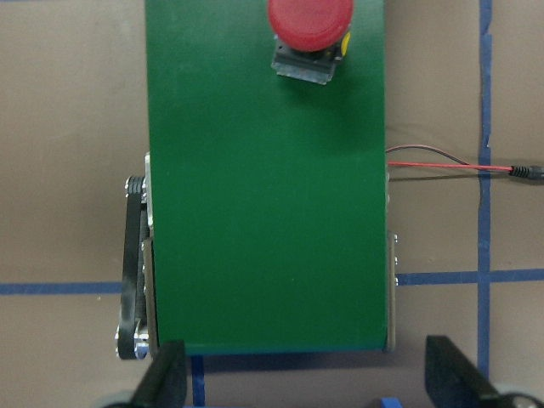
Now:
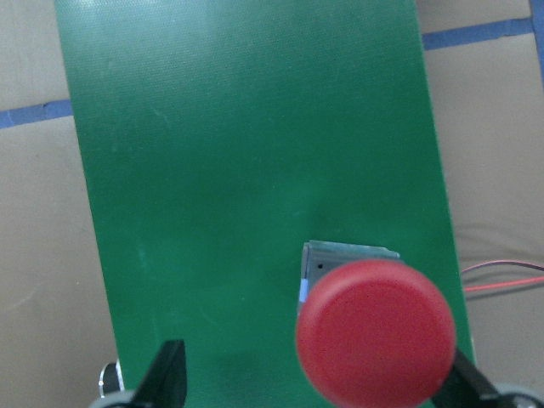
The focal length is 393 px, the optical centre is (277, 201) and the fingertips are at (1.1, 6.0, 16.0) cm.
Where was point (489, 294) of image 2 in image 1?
[413, 178]
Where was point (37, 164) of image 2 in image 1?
[96, 30]
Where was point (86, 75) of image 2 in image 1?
out of view
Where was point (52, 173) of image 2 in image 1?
[106, 39]
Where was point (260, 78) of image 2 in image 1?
out of view
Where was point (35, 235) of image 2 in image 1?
[85, 85]
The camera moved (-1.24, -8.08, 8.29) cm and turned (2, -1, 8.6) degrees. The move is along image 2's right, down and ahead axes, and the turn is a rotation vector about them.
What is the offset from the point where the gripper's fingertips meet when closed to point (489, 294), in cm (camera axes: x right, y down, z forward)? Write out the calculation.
In image 1: (413, 178)
Lens distortion: small
Corrected for the turn = (413, 178) rotated by (-2, 1, -8.6) degrees = (416, 171)
Parallax in y = 171 - 294 = -123 px
Pixels from centre = 171 - 201 = -30 px
Depth = (focal length × move down - pixels from centre × move ahead) / parallax = (393 × (-8.08) - (-30) × 8.29) / (-123) = (-3175.44 - (-248.7)) / (-123) = -2926.74 / (-123) = 23.8 cm
Right of the camera = (x - centre x) × depth / focal length = (489 - 277) × 23.8 / 393 = 12.8 cm
Down from the camera = (y - centre y) × depth / focal length = (294 - 201) × 23.8 / 393 = 5.6 cm
From the fingertips = (right, down, depth) - fingertips = (12.8, 5.6, 23.8) - (1.1, 6.0, 16.0) = (11.7, -0.4, 7.8) cm
Is that point where the fingertips would close? no
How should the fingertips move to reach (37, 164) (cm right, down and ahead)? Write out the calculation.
In image 1: (96, 30)
Lens distortion: small
Corrected for the turn = (96, 30) rotated by (-2, 1, -8.6) degrees = (85, 75)
Parallax in y = 75 - 164 = -89 px
Pixels from centre = 75 - 201 = -126 px
Depth = (focal length × move down - pixels from centre × move ahead) / parallax = (393 × (-8.08) - (-126) × 8.29) / (-89) = (-3175.44 - (-1044.54)) / (-89) = -2130.9 / (-89) = 23.9 cm
Right of the camera = (x - centre x) × depth / focal length = (37 - 277) × 23.9 / 393 = -14.6 cm
Down from the camera = (y - centre y) × depth / focal length = (164 - 201) × 23.9 / 393 = -2.3 cm
From the fingertips = (right, down, depth) - fingertips = (-14.6, -2.3, 23.9) - (1.1, 6.0, 16.0) = (-15.7, -8.3, 7.9) cm
Is that point where the fingertips would close? no
